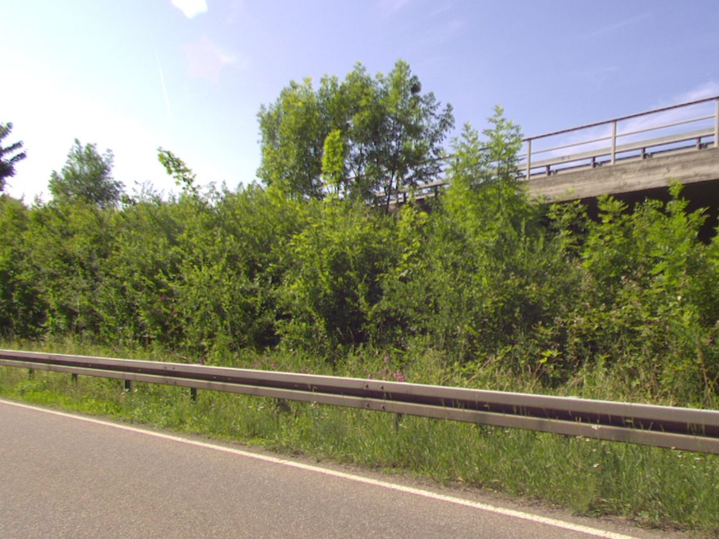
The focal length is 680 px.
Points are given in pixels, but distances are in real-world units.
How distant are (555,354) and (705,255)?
3.25 metres

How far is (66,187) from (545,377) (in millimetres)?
25117

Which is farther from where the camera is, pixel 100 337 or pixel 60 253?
pixel 60 253

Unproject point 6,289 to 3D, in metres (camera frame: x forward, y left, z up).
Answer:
(20.73, 10.23, -0.58)

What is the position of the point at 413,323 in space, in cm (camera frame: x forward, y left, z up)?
(1110, -91, -86)

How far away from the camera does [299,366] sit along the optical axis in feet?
34.3

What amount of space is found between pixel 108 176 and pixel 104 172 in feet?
0.78

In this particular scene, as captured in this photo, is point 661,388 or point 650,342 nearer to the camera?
point 661,388

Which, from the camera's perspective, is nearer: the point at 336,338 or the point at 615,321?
the point at 615,321

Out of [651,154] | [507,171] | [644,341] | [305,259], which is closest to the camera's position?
[644,341]

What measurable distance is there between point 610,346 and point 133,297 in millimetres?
10948

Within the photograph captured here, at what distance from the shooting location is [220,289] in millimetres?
14137

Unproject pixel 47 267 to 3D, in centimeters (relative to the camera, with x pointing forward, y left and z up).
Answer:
(1940, 850, 2)

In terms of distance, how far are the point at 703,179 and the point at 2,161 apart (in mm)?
40389

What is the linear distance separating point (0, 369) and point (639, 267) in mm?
13509

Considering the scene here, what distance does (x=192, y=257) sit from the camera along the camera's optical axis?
593 inches

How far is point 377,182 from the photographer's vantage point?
58.1 feet

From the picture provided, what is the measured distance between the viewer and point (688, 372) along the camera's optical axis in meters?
7.45

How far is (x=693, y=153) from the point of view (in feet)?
45.9

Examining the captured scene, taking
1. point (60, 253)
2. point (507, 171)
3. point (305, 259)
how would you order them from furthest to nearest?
point (60, 253), point (305, 259), point (507, 171)

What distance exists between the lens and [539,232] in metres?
11.1

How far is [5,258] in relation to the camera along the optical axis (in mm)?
20799

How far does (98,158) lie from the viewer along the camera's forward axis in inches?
1099
